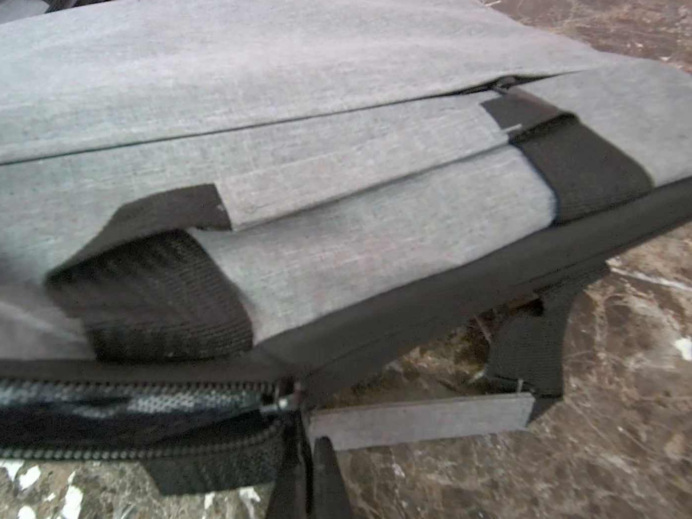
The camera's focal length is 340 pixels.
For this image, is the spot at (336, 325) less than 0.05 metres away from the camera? Nope.
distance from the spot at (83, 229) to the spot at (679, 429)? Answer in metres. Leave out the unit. 0.253
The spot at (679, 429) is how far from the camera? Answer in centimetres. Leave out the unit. 17.2
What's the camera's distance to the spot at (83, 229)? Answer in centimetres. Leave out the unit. 8.5
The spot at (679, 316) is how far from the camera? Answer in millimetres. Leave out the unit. 199
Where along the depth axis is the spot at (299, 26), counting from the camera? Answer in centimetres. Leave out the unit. 18.7
